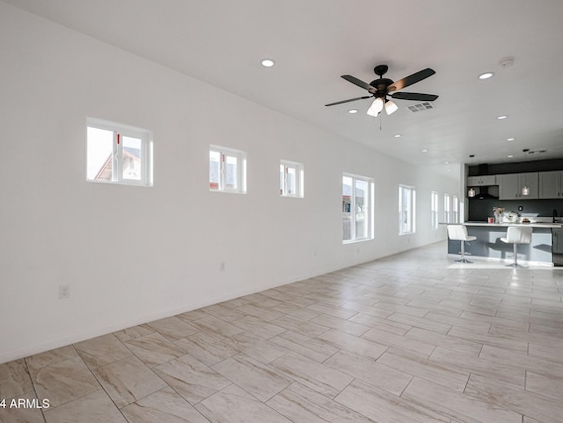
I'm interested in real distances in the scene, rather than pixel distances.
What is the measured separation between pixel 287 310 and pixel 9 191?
9.65ft

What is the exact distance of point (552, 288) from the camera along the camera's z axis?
14.9ft

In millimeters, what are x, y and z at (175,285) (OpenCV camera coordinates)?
(-1259, 889, 3570)

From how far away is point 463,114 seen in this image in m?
4.66

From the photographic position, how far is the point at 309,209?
214 inches

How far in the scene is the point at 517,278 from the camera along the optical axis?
5.22 m

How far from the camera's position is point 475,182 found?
29.9ft

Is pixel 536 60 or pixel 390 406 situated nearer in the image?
pixel 390 406

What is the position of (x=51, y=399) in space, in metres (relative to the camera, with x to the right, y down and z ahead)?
(-1.51, 1.24, 2.01)

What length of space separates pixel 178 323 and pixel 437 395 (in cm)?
258

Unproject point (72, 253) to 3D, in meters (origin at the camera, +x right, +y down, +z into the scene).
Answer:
(-1.93, 0.39, 2.81)

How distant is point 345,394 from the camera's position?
1.96 m

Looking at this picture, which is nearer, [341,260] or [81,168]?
[81,168]

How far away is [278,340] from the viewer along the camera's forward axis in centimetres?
283

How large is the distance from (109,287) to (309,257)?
332 centimetres

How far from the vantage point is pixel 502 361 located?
7.71 ft

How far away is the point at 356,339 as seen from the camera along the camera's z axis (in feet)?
9.23

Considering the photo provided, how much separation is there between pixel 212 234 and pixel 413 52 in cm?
312

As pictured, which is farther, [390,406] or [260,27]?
[260,27]

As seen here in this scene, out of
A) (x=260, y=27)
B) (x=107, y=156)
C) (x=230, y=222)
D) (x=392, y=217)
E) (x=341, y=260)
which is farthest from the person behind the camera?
(x=392, y=217)

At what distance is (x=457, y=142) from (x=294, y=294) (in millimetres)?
5133

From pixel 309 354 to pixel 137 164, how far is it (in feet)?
8.85

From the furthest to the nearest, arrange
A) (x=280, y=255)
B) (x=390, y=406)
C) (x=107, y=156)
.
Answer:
(x=280, y=255), (x=107, y=156), (x=390, y=406)
